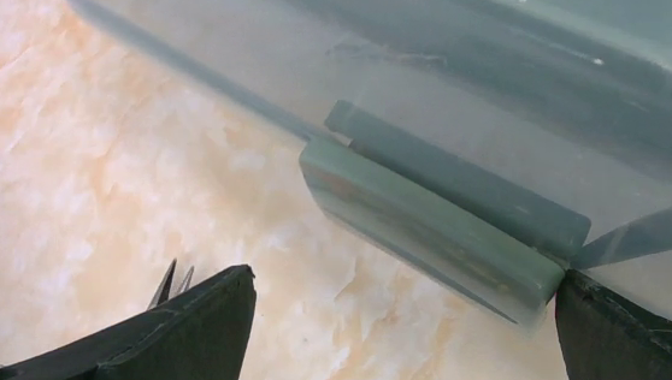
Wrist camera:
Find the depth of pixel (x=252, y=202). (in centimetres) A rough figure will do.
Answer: about 33 cm
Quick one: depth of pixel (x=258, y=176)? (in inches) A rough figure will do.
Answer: about 13 in
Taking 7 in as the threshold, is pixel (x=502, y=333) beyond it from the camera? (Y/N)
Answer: Y
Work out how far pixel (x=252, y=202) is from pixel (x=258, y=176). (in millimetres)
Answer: about 17 mm
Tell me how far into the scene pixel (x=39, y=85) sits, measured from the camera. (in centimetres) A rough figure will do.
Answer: about 42 cm
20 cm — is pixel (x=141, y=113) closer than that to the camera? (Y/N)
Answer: N
